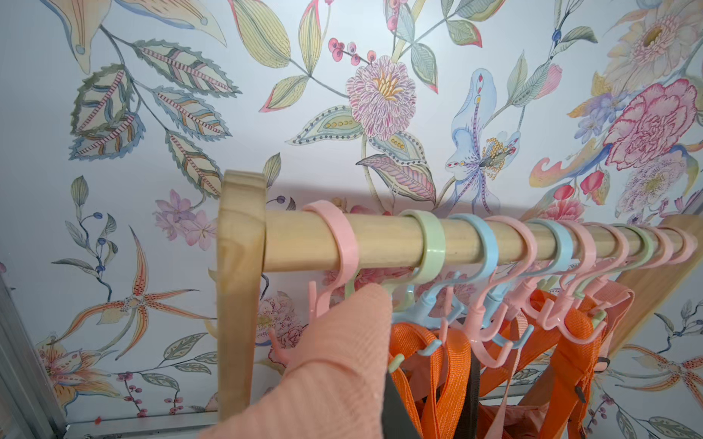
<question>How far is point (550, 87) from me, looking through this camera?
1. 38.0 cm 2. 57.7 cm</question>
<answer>1. 38.0 cm</answer>
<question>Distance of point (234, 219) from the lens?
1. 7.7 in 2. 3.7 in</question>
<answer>2. 3.7 in</answer>
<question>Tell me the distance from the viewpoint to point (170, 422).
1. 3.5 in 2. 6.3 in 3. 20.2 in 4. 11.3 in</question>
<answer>3. 20.2 in</answer>
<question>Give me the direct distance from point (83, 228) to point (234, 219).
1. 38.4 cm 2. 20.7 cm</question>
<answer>1. 38.4 cm</answer>
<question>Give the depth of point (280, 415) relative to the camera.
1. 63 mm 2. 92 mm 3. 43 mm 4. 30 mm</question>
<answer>1. 63 mm</answer>
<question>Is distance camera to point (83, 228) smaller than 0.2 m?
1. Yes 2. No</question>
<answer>2. No</answer>
